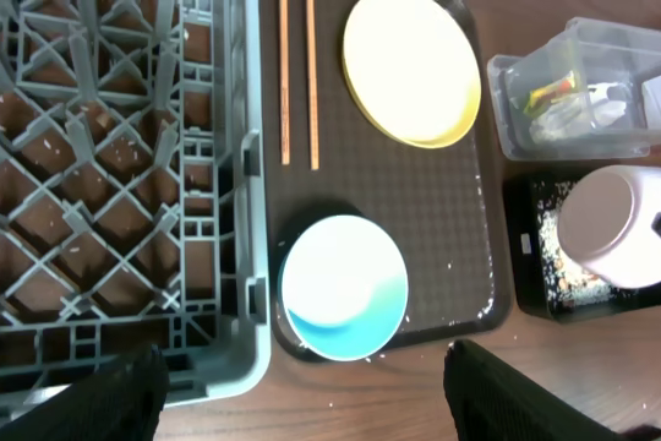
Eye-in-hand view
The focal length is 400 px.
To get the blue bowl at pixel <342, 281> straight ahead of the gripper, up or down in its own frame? down
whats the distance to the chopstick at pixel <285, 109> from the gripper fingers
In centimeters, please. 31.4 centimeters
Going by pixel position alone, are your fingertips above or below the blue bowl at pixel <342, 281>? below
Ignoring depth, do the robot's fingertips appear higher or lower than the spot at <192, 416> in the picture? higher
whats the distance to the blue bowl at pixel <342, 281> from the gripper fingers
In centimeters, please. 28.6 centimeters
